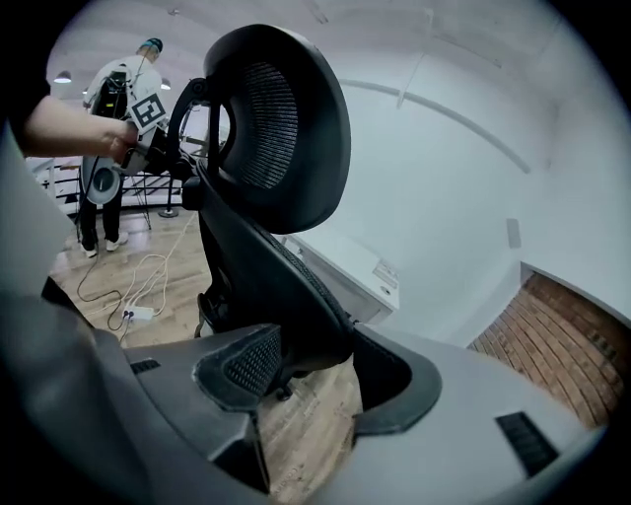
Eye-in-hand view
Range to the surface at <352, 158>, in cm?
The camera is 115.9 centimeters from the surface at <352, 158>.
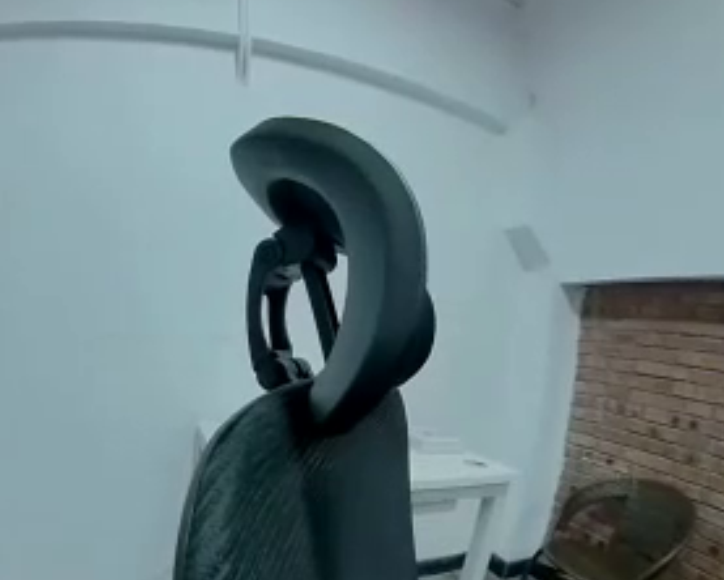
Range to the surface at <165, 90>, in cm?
The camera is 126.5 centimeters from the surface at <165, 90>.
